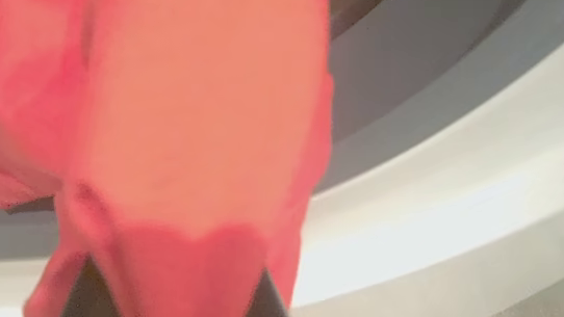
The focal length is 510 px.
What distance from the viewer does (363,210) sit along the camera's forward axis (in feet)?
0.816

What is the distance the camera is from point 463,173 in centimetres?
23.6

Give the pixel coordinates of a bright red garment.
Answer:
(191, 63)

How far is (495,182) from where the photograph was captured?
9.83 inches

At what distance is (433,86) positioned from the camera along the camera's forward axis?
0.198m
